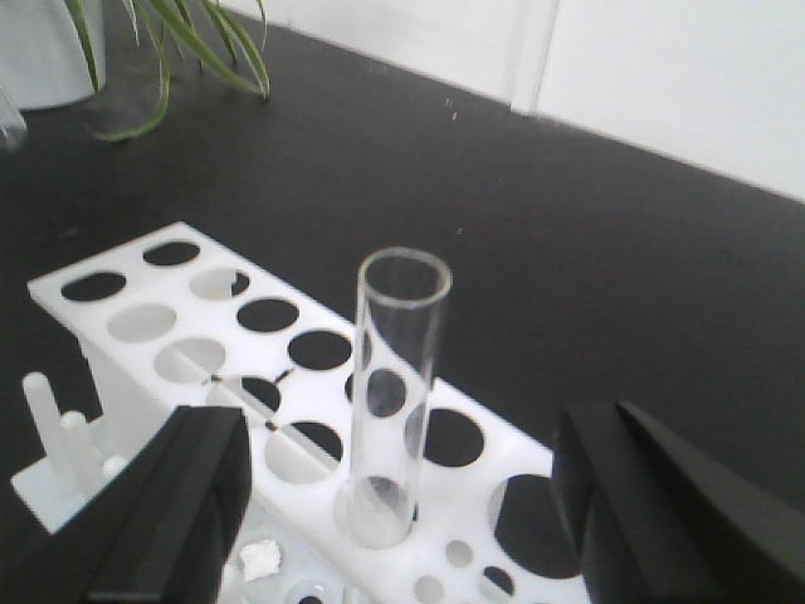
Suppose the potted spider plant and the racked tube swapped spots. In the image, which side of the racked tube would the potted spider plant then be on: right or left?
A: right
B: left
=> A
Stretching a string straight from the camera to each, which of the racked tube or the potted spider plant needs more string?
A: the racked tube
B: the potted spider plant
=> B
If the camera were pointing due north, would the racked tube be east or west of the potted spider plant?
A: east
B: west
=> A
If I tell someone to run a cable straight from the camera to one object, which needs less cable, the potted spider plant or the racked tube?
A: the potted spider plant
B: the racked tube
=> B
